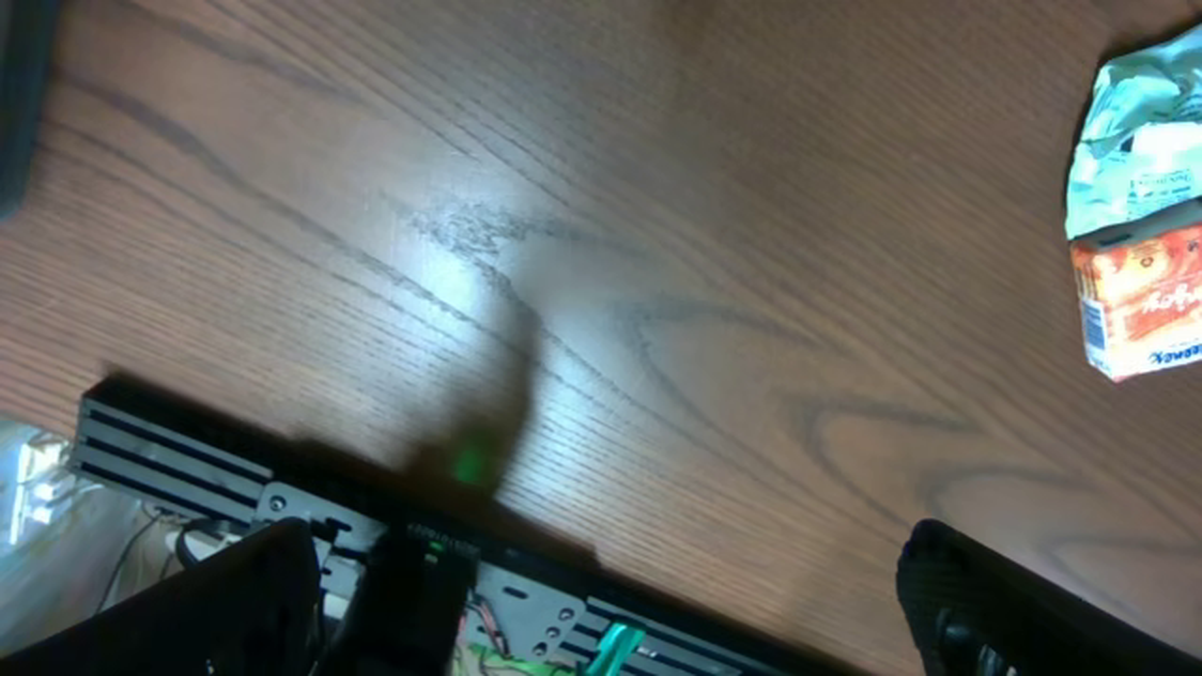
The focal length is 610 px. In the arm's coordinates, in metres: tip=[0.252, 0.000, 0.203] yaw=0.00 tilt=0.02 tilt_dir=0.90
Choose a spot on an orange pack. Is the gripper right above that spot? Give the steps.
Orange pack: at (1137, 260)
Where the gripper would land: (599, 214)
Error right in the picture ≈ 0.243 m
Error up in the picture ≈ -0.010 m
Picture right, in the arm's axes = (cos(yaw), sin(yaw)) = (cos(0.00), sin(0.00)) = (1.000, 0.000)
Picture up, in the arm's axes = (-sin(yaw), cos(yaw)) = (0.000, 1.000)
Move = error right * picture right + error up * picture up = 0.243 * (1.000, 0.000) + (-0.010) * (0.000, 1.000) = (0.243, -0.010) m
Target = tip + move = (0.252, 0.000) + (0.243, -0.010) = (0.495, -0.010) m
Distance to move = sqrt(0.243^2 + (-0.010)^2) = 0.243 m
Lined up (within 0.02 m)? 0.243 >= 0.02, so no
